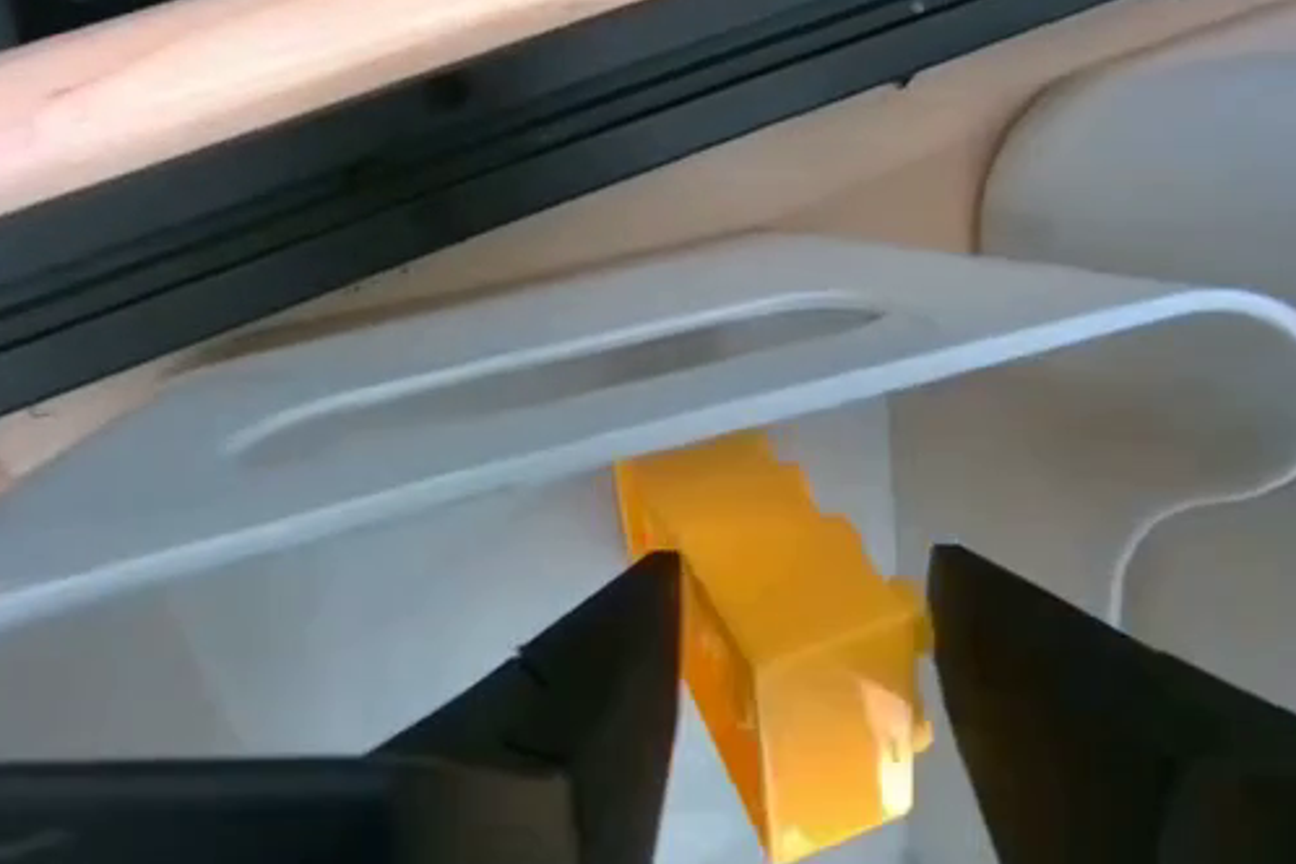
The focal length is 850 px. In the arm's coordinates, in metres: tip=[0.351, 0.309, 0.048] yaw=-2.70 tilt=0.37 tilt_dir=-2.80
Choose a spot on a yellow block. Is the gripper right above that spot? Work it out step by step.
Yellow block: pixel (769, 612)
Where the gripper would land: (800, 574)
Offset right in the image ≈ -0.009 m
Offset up in the image ≈ 0.003 m
Image right, in the arm's axes = (cos(yaw), sin(yaw)) = (cos(-2.70), sin(-2.70)) = (-0.904, -0.427)
Image up, in the arm's axes = (-sin(yaw), cos(yaw)) = (0.427, -0.904)
Move = offset right × image right + offset up × image up = -0.009 × (-0.904, -0.427) + 0.003 × (0.427, -0.904) = (0.009, 0.001) m
New position = tip + move = (0.351, 0.309) + (0.009, 0.001) = (0.360, 0.310) m
Distance to move = √(0.009² + 0.001²) = 0.009 m
Lined up (within 0.02 m)? 0.009 < 0.02, so yes
